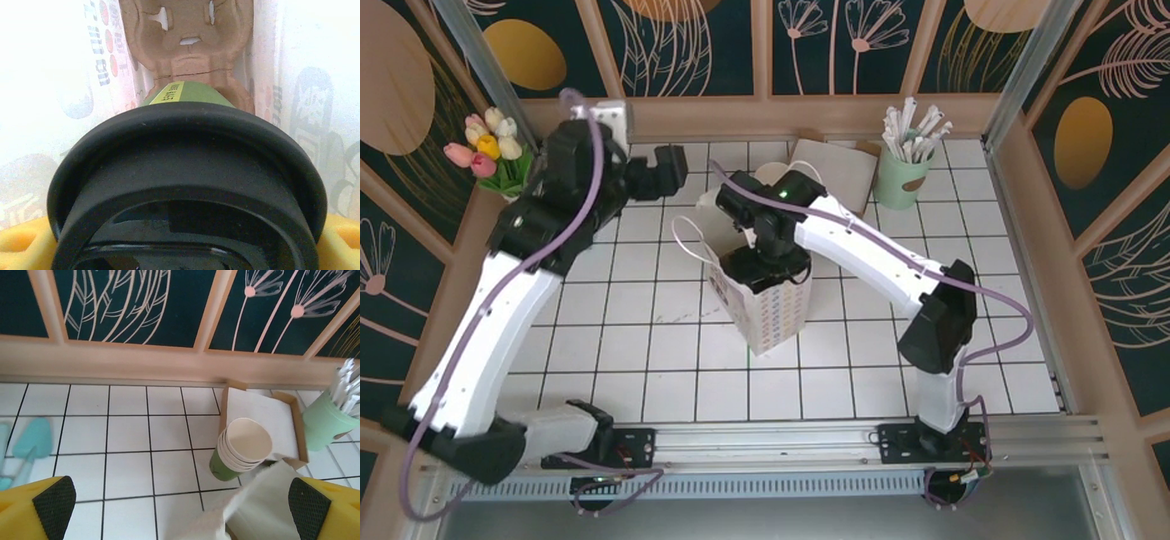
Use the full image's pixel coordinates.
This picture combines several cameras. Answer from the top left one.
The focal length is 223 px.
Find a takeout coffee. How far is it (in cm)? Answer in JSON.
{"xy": [185, 168], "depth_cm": 6.3}
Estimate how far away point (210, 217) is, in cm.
7.1
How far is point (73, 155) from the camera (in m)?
0.070
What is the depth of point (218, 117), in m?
0.067
